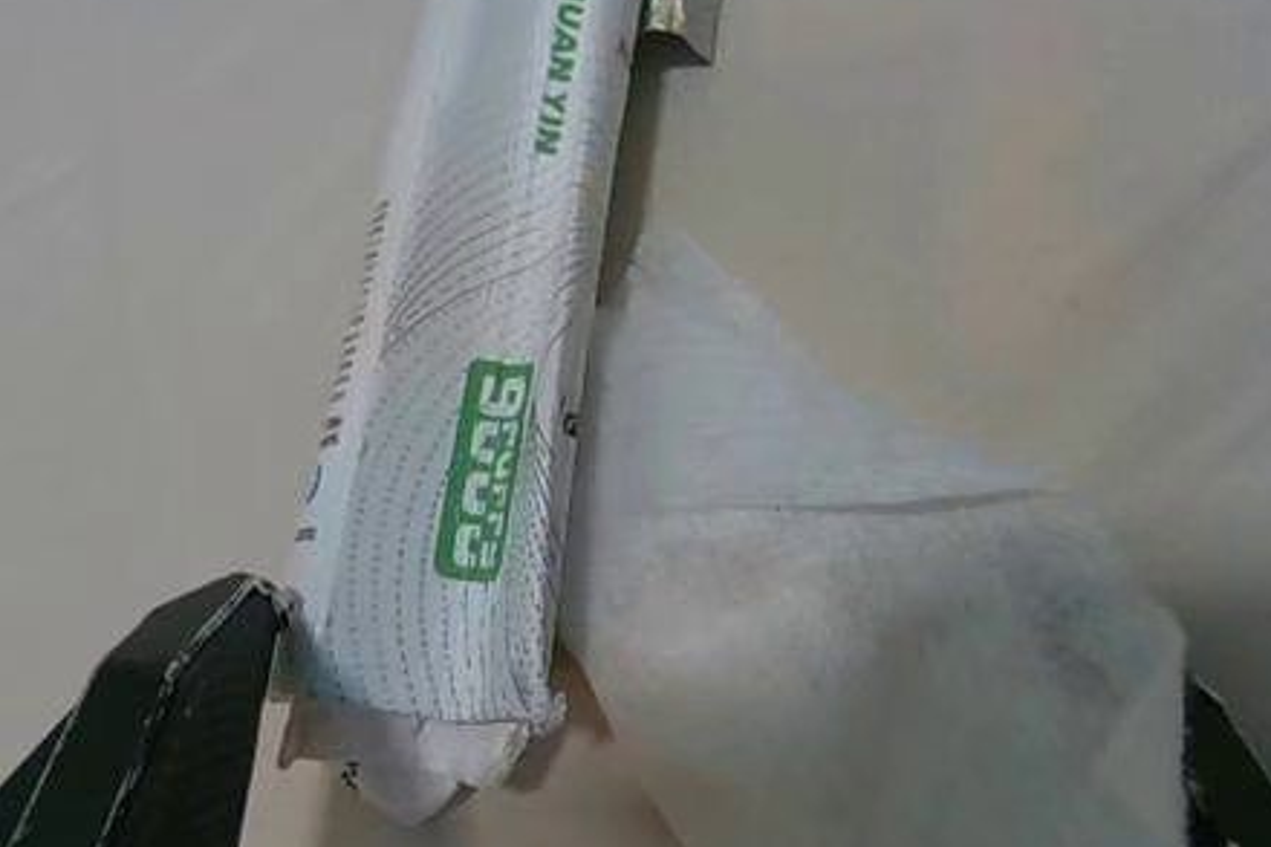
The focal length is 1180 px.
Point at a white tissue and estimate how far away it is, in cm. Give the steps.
Pixel: (885, 680)
Edges: (661, 806), (1102, 541)
Apparent size = sqrt((1102 - 661)**2 + (806 - 541)**2) = 514 px
Physical size ~ 4.3 cm
Distance from the camera = focal length * physical size / apparent size = 1180 * 4.3 / 514 = 9.9 cm
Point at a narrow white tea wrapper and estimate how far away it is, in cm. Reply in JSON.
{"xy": [428, 536], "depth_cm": 11.2}
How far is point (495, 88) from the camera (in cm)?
12.8
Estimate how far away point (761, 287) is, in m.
0.13
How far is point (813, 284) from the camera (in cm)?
12.1
